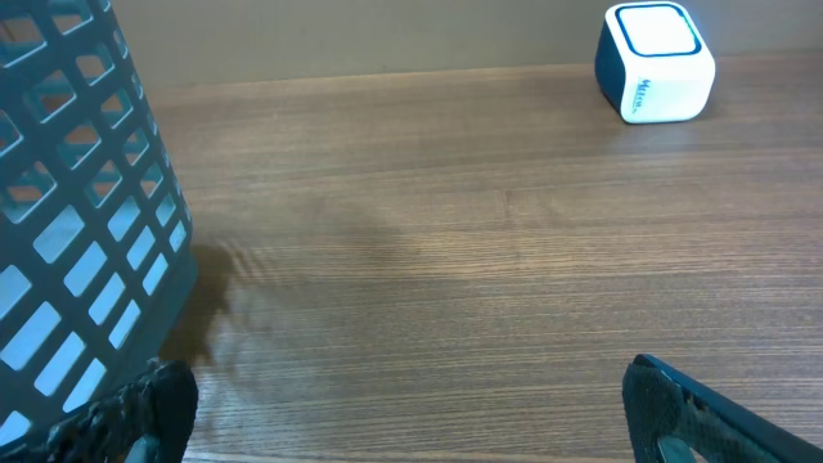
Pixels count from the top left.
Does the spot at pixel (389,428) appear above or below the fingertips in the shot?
below
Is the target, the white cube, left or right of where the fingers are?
right
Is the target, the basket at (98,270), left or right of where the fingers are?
left
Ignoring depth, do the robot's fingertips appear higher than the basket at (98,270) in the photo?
no
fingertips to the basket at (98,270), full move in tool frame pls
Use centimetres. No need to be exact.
left by 16 cm, down by 4 cm, forward by 10 cm
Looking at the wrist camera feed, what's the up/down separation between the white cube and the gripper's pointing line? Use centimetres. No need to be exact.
up by 4 cm
